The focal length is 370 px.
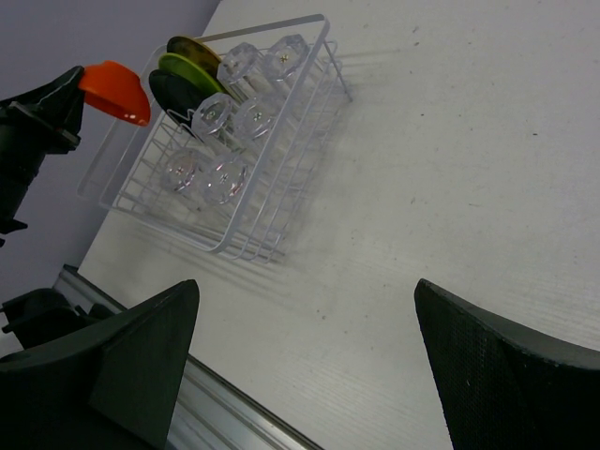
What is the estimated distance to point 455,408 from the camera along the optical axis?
0.11 m

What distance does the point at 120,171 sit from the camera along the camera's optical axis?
804mm

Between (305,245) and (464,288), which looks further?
(305,245)

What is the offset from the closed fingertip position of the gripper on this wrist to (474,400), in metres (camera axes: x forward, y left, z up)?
(-0.053, -0.046, -0.027)

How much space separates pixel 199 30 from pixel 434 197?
777 mm

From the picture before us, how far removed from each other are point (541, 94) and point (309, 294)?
0.32 m

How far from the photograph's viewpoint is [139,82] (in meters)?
0.49

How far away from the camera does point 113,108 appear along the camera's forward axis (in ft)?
1.57

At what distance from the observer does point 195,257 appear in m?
0.56

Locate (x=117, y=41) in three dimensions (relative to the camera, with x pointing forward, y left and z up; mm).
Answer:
(754, 393, 391)

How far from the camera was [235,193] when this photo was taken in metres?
0.40

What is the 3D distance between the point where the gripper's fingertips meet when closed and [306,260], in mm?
301

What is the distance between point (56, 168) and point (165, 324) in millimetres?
769

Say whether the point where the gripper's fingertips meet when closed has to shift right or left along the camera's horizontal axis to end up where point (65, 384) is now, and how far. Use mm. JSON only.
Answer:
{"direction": "left", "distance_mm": 45}

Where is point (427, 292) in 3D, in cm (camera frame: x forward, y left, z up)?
(13.7, -4.4, -2.3)

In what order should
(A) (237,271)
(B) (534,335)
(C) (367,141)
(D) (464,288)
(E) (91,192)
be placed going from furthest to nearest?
(E) (91,192) → (A) (237,271) → (C) (367,141) → (D) (464,288) → (B) (534,335)

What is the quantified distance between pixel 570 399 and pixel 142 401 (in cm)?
10.0

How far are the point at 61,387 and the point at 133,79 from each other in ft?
1.66

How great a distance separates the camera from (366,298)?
1.280 ft

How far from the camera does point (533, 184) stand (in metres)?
0.34

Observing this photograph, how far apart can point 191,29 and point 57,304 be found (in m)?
0.69

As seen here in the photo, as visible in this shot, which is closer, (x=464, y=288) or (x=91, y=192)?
(x=464, y=288)

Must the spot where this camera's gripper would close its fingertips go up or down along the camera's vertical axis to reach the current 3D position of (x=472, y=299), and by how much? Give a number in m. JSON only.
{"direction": "down", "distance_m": 0.045}

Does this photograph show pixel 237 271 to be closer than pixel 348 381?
No

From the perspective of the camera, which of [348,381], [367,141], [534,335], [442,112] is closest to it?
[534,335]

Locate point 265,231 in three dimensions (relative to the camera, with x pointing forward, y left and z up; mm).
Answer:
(486, 55, 0)

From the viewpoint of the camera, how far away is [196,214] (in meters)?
0.60
